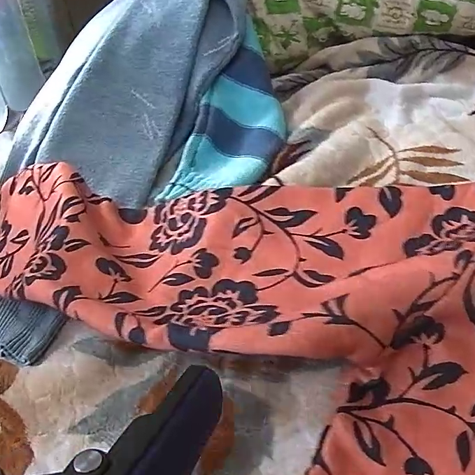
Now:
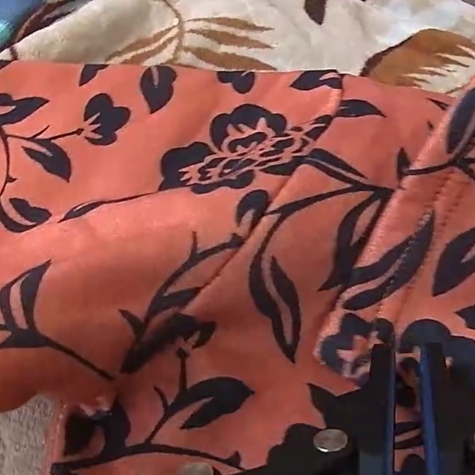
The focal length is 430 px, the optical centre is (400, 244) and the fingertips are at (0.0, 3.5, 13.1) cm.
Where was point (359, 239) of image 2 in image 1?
out of view
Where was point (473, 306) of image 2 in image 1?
out of view
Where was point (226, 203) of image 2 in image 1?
[447, 258]
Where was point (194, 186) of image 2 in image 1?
[427, 253]
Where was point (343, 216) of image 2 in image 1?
out of view
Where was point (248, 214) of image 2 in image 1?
[460, 262]
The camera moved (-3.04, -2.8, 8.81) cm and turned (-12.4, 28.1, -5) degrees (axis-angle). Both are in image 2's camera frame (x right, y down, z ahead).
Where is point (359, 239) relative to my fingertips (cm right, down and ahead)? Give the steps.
Match in image 1: out of view, so can't triangulate
Estimated depth ≈ 13.1 cm
Right of the camera = (x - centre x) · depth / focal length = (359 - 400) · 13.1 / 430 = -1.2 cm
Down from the camera = (y - centre y) · depth / focal length = (239 - 244) · 13.1 / 430 = -0.2 cm
Offset = (right, down, depth) - fingertips = (-1.2, -0.2, 13.1) - (0.0, 3.5, 13.1) = (-1.2, -3.7, 0.0) cm
Between the fingers? no
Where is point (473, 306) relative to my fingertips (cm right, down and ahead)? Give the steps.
Match in image 1: out of view, so can't triangulate
Estimated depth ≈ 12.4 cm
Right of the camera = (x - centre x) · depth / focal length = (473 - 400) · 12.4 / 430 = 2.1 cm
Down from the camera = (y - centre y) · depth / focal length = (306 - 244) · 12.4 / 430 = 1.8 cm
Offset = (right, down, depth) - fingertips = (2.1, 1.8, 12.4) - (0.0, 3.5, 13.1) = (2.1, -1.7, -0.7) cm
Between the fingers? no
